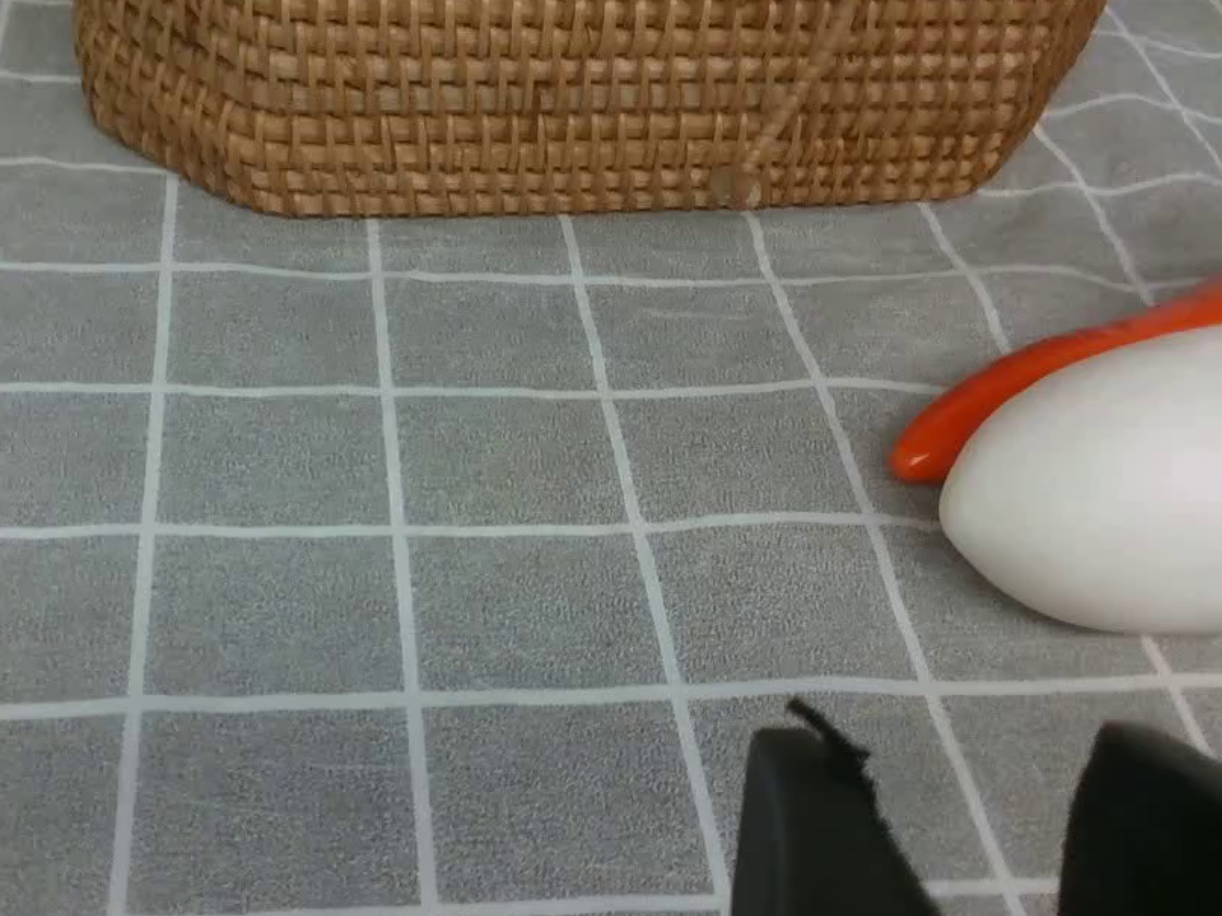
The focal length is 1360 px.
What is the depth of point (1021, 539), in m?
0.255
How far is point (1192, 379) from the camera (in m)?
0.243
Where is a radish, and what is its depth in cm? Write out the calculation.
Pixel: (1178, 473)
Edge pixels: (1164, 336), (1164, 633)
Apparent size = 633 - 336 = 297 px
Real size ≈ 5.5 cm
Distance from the camera = focal length * real size / apparent size = 1360 * 5.5 / 297 = 25.2 cm
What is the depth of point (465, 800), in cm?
22.9
